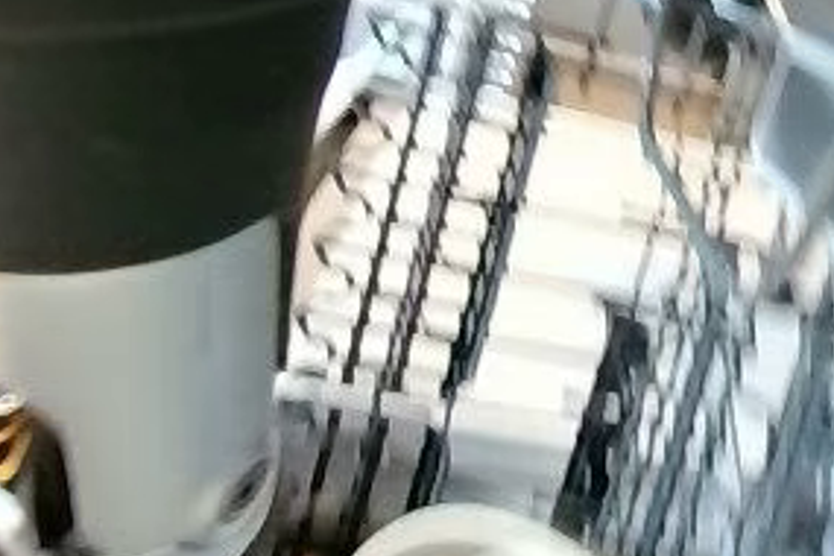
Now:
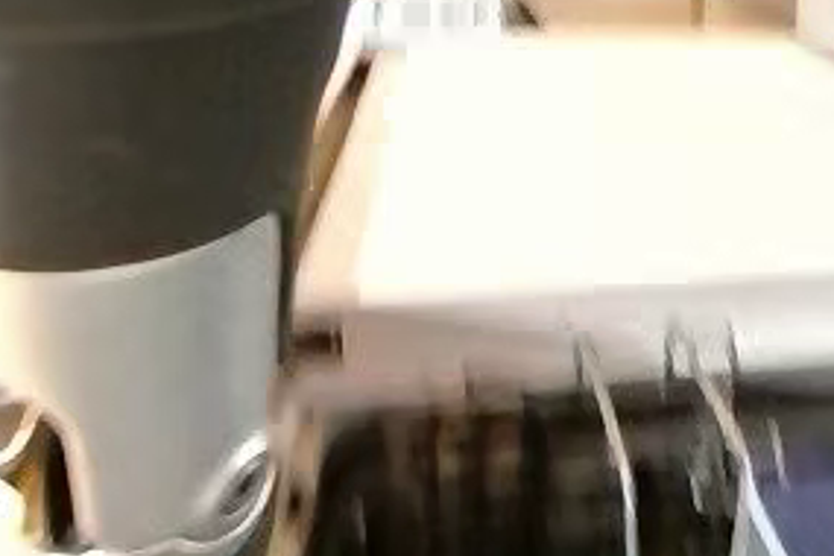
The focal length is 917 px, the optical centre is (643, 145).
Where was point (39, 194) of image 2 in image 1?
on the gripper
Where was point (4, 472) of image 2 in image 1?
on the gripper
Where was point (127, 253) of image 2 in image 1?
on the gripper
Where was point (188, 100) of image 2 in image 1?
on the gripper
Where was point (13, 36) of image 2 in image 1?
on the gripper
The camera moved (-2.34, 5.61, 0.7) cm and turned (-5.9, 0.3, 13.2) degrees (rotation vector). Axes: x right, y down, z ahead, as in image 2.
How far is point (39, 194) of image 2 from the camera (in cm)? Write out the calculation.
Match in image 1: it moves with the camera, so can't triangulate
Depth ~ 6.4 cm
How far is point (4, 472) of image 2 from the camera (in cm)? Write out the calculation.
Match in image 1: it moves with the camera, so can't triangulate
Depth ~ 8.4 cm
